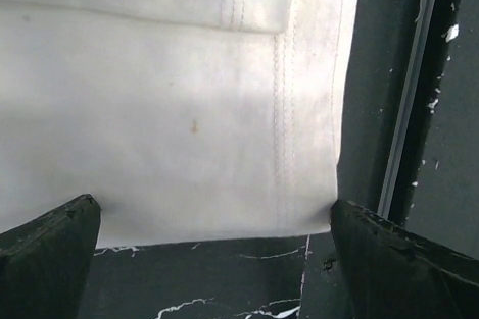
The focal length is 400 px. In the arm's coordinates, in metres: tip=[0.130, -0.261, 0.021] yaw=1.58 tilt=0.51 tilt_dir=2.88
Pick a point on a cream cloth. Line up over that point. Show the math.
Cream cloth: pixel (198, 131)
Going straight down, the gripper lands at: (214, 198)
Offset right in the picture ~ -0.006 m
Offset up in the picture ~ 0.028 m
Picture right, in the arm's axes = (cos(yaw), sin(yaw)) = (cos(1.58), sin(1.58)) = (-0.009, 1.000)
Picture up, in the arm's axes = (-sin(yaw), cos(yaw)) = (-1.000, -0.009)
Move = offset right * picture right + offset up * picture up = -0.006 * (-0.009, 1.000) + 0.028 * (-1.000, -0.009) = (-0.028, -0.006) m
New position = tip + move = (0.130, -0.261) + (-0.028, -0.006) = (0.102, -0.267) m
Length of the move = sqrt((-0.028)**2 + (-0.006)**2) = 0.029 m
Lined up to begin with (within 0.02 m)? 0.029 >= 0.02, so no
